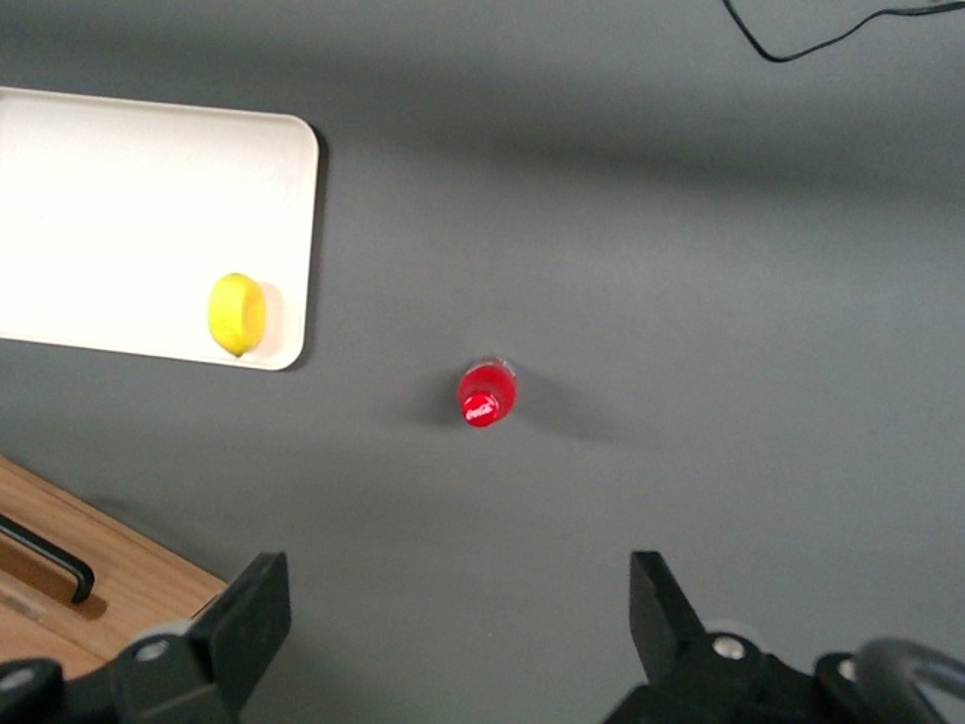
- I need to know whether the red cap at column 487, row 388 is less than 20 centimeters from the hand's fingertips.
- no
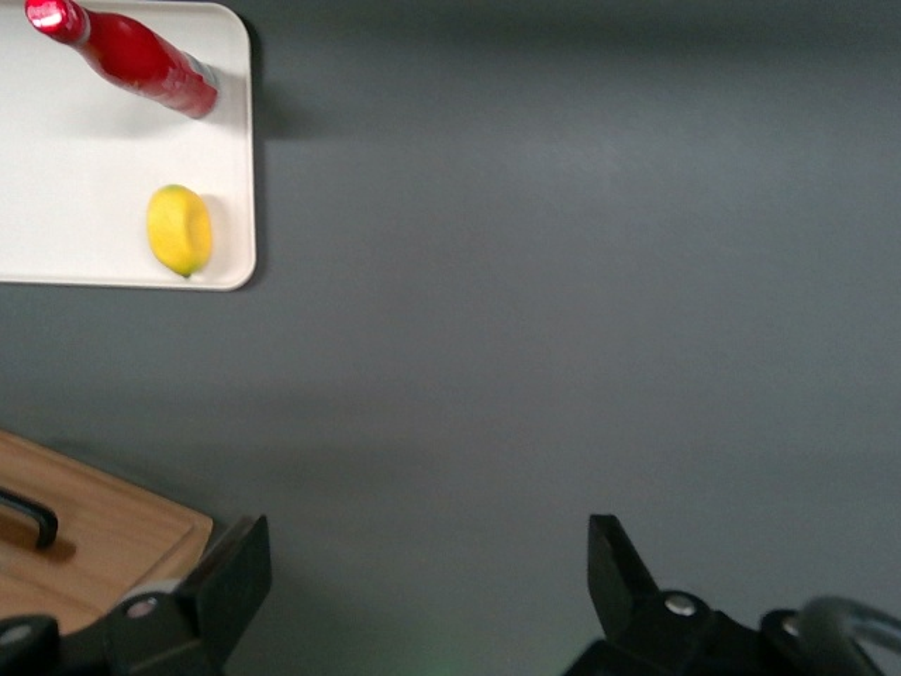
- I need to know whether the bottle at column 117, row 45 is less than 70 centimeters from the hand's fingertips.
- yes
